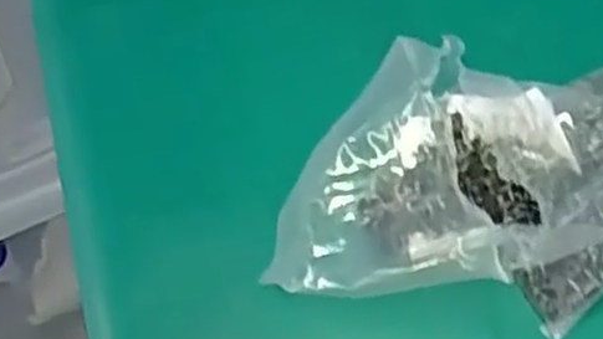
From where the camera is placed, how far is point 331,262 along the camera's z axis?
0.35m

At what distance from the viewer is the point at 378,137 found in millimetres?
370

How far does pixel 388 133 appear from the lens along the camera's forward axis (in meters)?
0.37

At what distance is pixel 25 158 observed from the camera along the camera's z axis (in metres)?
0.84

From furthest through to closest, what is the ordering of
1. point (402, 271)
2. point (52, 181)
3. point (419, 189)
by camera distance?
point (52, 181) → point (419, 189) → point (402, 271)

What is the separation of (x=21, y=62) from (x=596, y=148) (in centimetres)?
72.6

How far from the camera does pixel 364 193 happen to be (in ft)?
1.22

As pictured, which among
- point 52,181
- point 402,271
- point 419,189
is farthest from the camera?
point 52,181

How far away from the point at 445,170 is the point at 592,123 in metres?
0.07

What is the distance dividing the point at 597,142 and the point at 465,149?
53 millimetres

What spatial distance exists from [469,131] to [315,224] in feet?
0.25

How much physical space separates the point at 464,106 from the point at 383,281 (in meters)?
0.09

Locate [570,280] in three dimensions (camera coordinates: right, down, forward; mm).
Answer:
(100, 41, 342)

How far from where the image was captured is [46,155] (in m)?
0.84

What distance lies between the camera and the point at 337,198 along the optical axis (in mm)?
365

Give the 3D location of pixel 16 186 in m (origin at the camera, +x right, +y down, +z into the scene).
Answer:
(-0.251, 0.015, 0.828)

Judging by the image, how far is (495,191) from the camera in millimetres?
365

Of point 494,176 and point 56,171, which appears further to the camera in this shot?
point 56,171

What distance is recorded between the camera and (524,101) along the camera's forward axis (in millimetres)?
375

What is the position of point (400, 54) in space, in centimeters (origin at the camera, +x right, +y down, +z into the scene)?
(4.3, -5.0, 39.4)

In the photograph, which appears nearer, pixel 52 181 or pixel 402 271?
pixel 402 271

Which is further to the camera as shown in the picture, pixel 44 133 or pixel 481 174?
pixel 44 133
